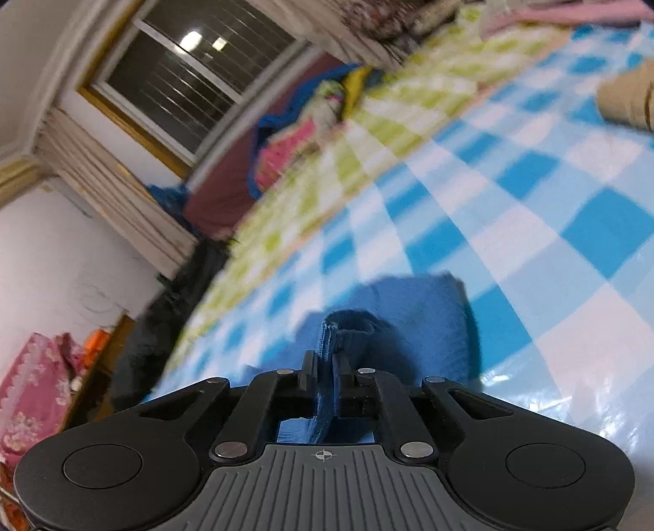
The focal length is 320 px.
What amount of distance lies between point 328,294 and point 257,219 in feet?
2.503

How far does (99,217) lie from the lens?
2168mm

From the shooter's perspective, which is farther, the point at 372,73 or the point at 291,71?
the point at 291,71

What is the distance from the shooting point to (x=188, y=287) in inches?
37.58

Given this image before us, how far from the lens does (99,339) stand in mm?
1378

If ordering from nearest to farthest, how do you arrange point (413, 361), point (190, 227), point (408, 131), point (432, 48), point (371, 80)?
point (413, 361) → point (408, 131) → point (432, 48) → point (371, 80) → point (190, 227)

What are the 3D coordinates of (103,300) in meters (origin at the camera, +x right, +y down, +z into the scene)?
(-1.587, 0.224, 1.840)

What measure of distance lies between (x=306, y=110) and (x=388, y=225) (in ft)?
5.075

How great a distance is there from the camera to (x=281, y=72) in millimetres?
1853

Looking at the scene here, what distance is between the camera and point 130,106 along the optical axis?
2.033 meters

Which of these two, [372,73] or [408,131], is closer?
[408,131]

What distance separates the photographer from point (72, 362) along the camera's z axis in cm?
125.1

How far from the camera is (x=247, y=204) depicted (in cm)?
214.2

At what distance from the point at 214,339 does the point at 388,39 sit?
6.029ft

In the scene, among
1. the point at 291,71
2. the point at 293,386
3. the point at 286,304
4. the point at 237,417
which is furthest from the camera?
the point at 291,71

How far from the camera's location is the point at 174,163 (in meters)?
2.228

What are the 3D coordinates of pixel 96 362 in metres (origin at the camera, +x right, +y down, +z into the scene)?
(-1.081, 0.441, 1.151)

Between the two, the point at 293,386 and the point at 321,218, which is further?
the point at 321,218

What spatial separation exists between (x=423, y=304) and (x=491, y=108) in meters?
0.331

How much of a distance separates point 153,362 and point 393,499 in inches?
36.56

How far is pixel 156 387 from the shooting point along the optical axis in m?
0.767

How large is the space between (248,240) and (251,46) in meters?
1.824

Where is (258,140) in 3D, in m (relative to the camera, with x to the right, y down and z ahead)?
(-0.414, -0.766, 1.806)
